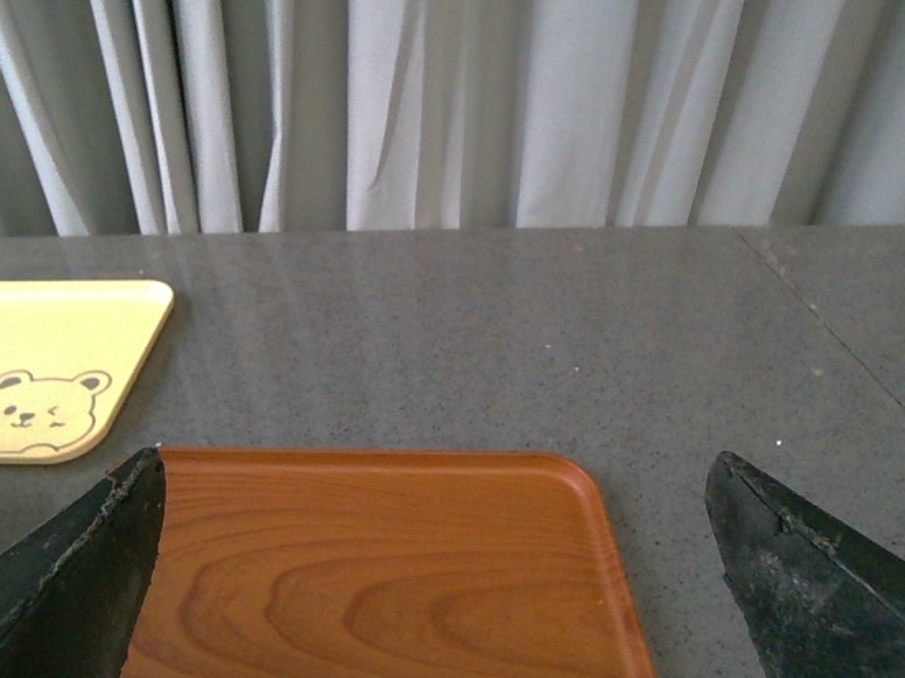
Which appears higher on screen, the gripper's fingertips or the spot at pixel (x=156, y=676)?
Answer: the gripper's fingertips
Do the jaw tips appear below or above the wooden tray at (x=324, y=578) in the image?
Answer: above
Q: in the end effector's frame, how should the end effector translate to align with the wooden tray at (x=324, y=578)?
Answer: 40 millimetres left; 232 millimetres down
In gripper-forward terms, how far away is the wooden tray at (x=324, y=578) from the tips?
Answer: 165 millimetres
